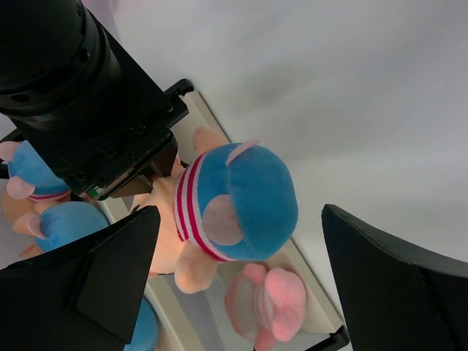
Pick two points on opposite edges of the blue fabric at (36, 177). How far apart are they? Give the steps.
Real span ≈ 6.5 cm
Endpoints: (14, 153), (51, 194)
Apparent span = √((51 - 14)² + (194 - 153)²) = 55 px
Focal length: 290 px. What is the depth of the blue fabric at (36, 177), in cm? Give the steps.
Depth = focal length × real span / apparent span = 290 × 6.5 / 55 = 34.3 cm
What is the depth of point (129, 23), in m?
0.608
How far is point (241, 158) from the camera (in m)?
0.185
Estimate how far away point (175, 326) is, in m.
0.325
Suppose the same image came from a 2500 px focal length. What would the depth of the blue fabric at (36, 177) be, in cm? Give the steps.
Depth = focal length × real span / apparent span = 2500 × 6.5 / 55 = 295.5 cm
